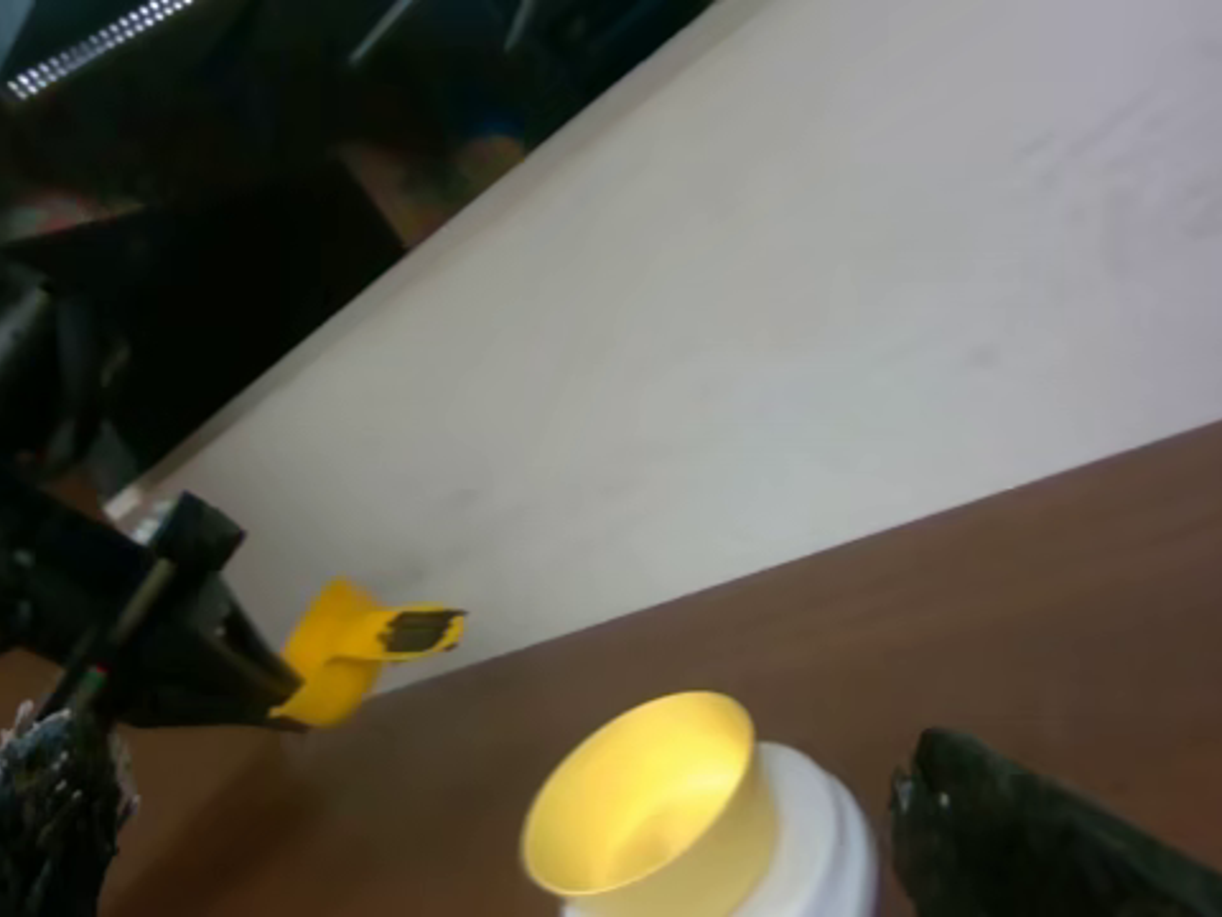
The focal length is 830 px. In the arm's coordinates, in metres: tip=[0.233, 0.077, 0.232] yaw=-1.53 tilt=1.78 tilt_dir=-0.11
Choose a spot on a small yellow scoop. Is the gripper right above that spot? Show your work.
Small yellow scoop: at (357, 635)
Going straight down, the gripper lands: below the picture
Offset right in the picture ≈ -0.095 m
Offset up in the picture ≈ 0.224 m
Picture right, in the arm's axes = (cos(yaw), sin(yaw)) = (cos(-1.53), sin(-1.53)) = (0.041, -0.999)
Picture up, in the arm's axes = (-sin(yaw), cos(yaw)) = (0.999, 0.041)
Move = offset right × picture right + offset up × picture up = -0.095 × (0.041, -0.999) + 0.224 × (0.999, 0.041) = (0.220, 0.104) m
New position = tip + move = (0.233, 0.077) + (0.220, 0.104) = (0.453, 0.181) m
Distance to move = √(0.220² + 0.104²) = 0.243 m
Lined up (within 0.02 m)? 0.243 ≥ 0.02, so no
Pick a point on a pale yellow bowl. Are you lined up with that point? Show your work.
Pale yellow bowl: at (653, 824)
Going straight down, the gripper lands: below the picture
Offset right in the picture ≈ -0.055 m
Offset up in the picture ≈ 0.288 m
Picture right, in the arm's axes = (cos(yaw), sin(yaw)) = (cos(-1.53), sin(-1.53)) = (0.041, -0.999)
Picture up, in the arm's axes = (-sin(yaw), cos(yaw)) = (0.999, 0.041)
Move = offset right × picture right + offset up × picture up = -0.055 × (0.041, -0.999) + 0.288 × (0.999, 0.041) = (0.285, 0.067) m
New position = tip + move = (0.233, 0.077) + (0.285, 0.067) = (0.518, 0.144) m
Distance to move = √(0.285² + 0.067²) = 0.293 m
Lined up (within 0.02 m)? 0.293 ≥ 0.02, so no
